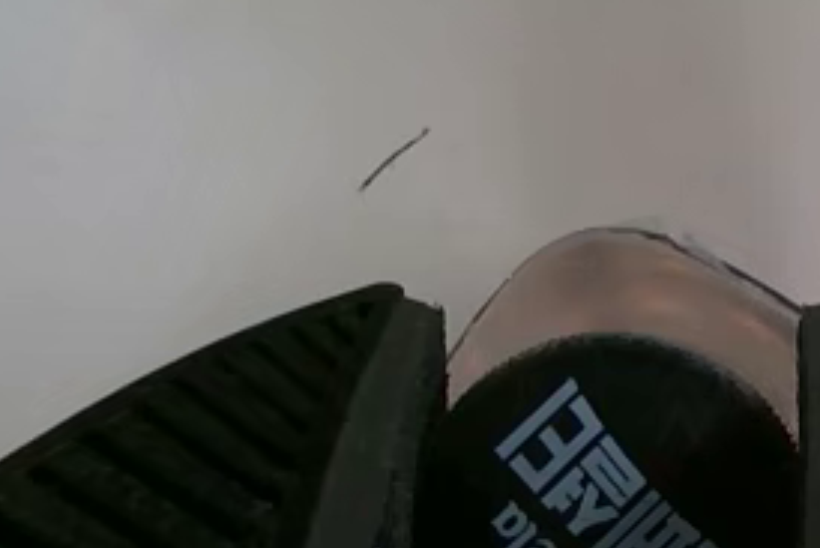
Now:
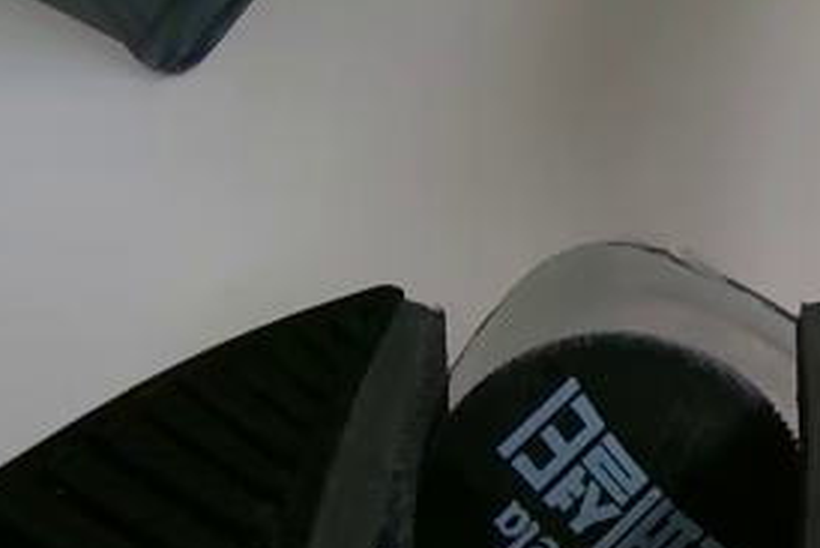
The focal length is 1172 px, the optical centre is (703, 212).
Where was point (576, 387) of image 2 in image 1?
moved
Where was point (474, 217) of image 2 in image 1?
out of view
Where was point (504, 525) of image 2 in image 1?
moved
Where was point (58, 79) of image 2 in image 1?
out of view
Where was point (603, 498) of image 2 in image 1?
moved
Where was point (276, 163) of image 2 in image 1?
out of view
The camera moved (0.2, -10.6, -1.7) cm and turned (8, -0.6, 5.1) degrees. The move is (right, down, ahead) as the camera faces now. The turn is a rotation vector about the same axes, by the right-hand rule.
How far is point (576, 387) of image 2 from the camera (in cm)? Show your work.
Match in image 1: it moved, so can't triangulate
Depth by eye ≈ 10.9 cm
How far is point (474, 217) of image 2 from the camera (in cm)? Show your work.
Match in image 1: out of view, so can't triangulate
Depth by eye ≈ 35.5 cm
